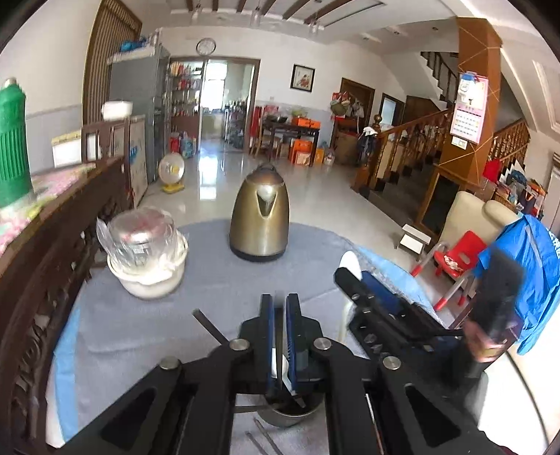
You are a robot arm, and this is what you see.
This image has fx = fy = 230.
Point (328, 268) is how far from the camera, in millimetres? Roughly 580 mm.
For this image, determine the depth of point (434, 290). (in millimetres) Roughly 1438 mm.
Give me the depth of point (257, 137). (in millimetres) Roughly 4126 mm.
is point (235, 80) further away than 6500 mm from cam Nope.
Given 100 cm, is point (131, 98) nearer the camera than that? Nope.
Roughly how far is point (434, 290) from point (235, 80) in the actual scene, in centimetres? Roughly 455.9 cm.
